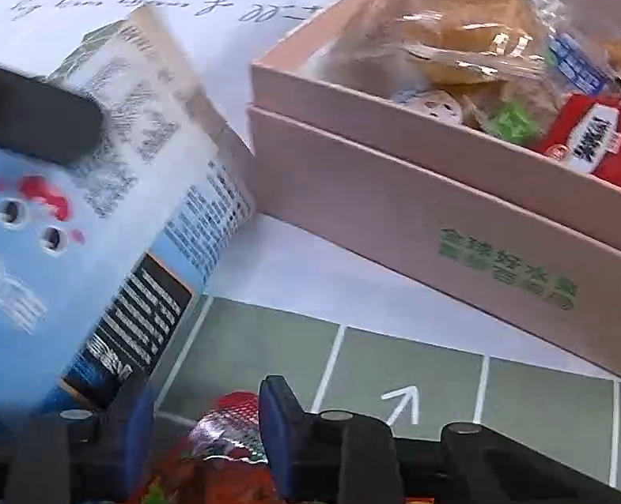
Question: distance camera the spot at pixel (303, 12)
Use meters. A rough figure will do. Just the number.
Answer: 0.36

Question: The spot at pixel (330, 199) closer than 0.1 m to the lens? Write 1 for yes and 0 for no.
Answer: 0

